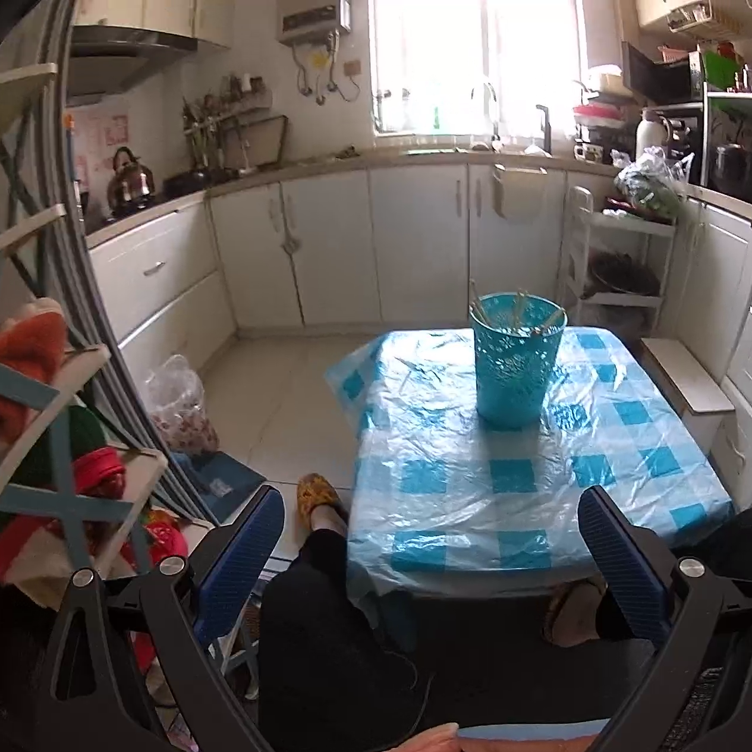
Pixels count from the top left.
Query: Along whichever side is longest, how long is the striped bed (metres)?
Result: Striped bed not found.
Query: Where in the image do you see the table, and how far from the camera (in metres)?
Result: (526, 494), 0.415 meters
